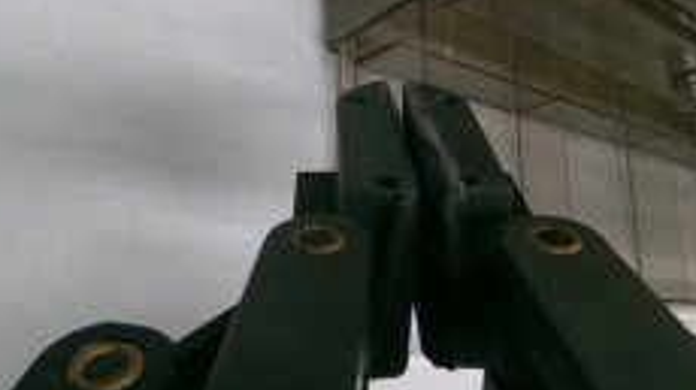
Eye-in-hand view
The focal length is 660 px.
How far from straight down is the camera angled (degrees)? 40
